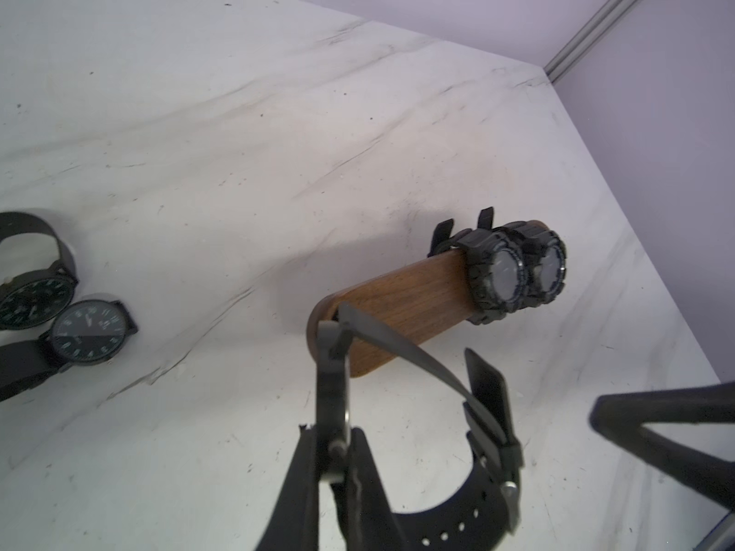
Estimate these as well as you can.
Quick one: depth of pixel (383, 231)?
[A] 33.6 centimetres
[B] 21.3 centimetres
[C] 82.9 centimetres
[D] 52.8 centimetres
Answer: [A] 33.6 centimetres
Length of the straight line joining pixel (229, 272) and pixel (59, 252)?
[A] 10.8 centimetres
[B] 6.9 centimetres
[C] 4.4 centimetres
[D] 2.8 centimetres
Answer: [A] 10.8 centimetres
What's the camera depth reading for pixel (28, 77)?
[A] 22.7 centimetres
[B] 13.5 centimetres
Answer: [A] 22.7 centimetres
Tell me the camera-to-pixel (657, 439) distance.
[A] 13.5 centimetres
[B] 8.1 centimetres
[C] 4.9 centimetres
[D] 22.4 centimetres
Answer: [A] 13.5 centimetres
